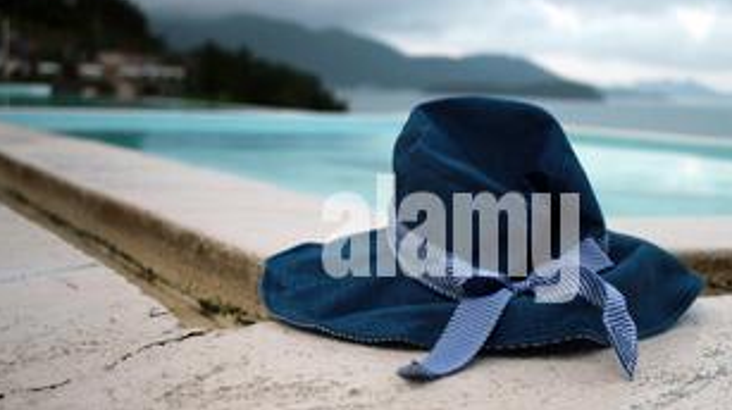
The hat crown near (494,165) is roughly 0.170 metres across.
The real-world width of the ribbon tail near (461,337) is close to 0.031 metres.
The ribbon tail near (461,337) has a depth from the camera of 0.921 metres.
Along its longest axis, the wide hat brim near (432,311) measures 0.343 metres.
